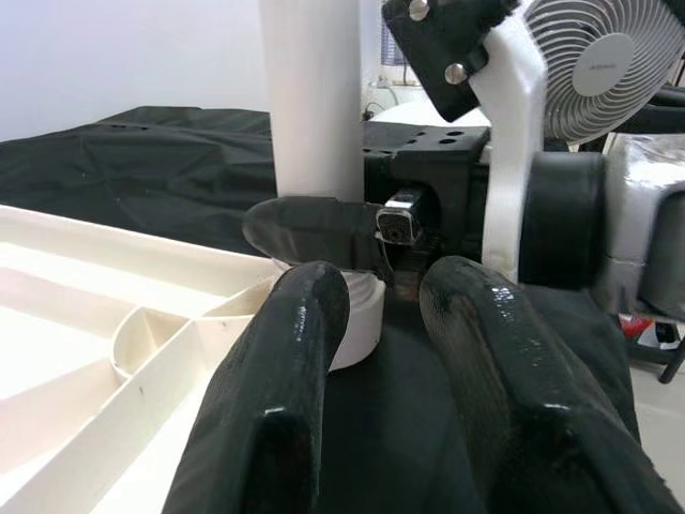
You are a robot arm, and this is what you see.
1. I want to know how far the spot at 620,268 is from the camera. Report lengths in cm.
11.5
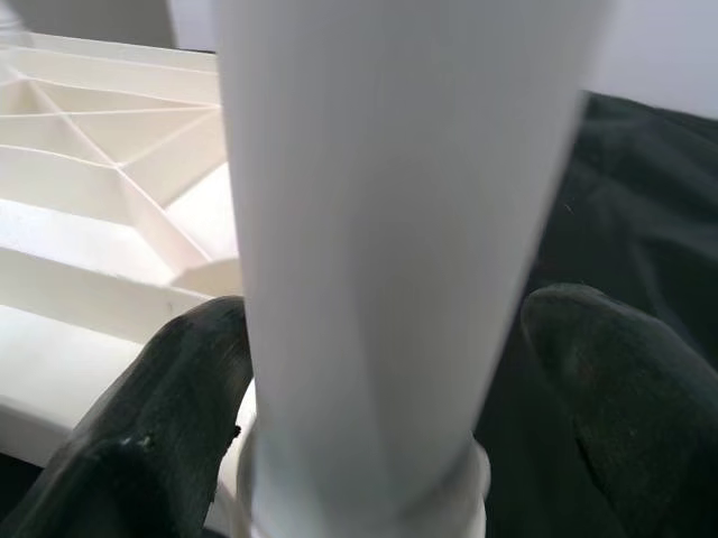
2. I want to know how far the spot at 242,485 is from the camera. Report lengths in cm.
8.6
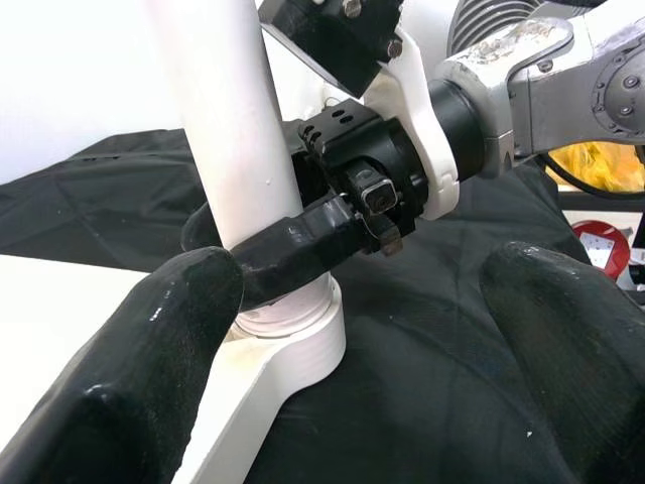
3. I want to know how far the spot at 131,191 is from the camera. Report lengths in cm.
38.9
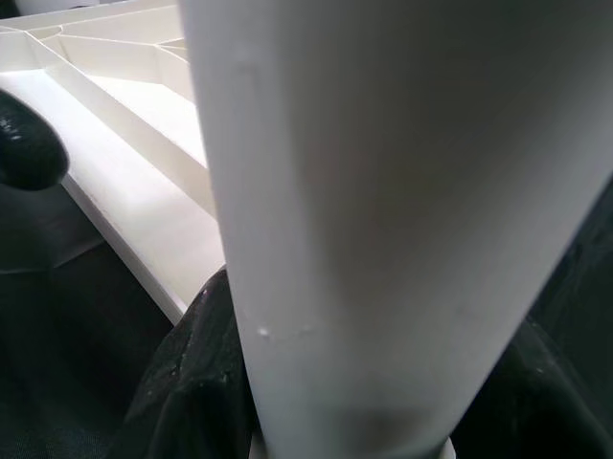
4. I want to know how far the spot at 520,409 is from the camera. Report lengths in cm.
5.6
